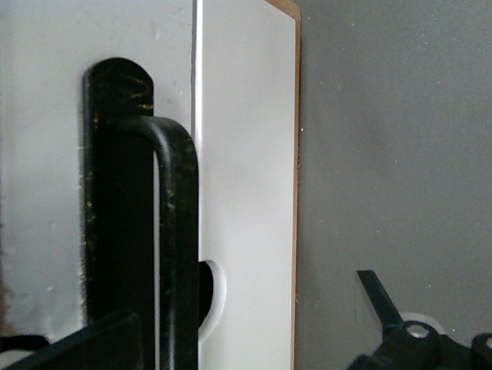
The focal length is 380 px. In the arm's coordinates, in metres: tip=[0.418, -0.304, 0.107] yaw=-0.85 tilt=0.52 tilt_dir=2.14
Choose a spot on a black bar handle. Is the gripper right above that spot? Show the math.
Black bar handle: at (177, 238)
Going straight down, the gripper lands at: (247, 296)
Error right in the picture ≈ 0.004 m
Error up in the picture ≈ 0.036 m
Picture right, in the arm's axes = (cos(yaw), sin(yaw)) = (cos(-0.85), sin(-0.85)) = (0.660, -0.751)
Picture up, in the arm's axes = (-sin(yaw), cos(yaw)) = (0.751, 0.660)
Move = error right × picture right + error up × picture up = 0.004 × (0.660, -0.751) + 0.036 × (0.751, 0.660) = (0.030, 0.021) m
New position = tip + move = (0.418, -0.304) + (0.030, 0.021) = (0.448, -0.283) m
Distance to move = √(0.030² + 0.021²) = 0.037 m
Lined up (within 0.02 m)? 0.037 ≥ 0.02, so no
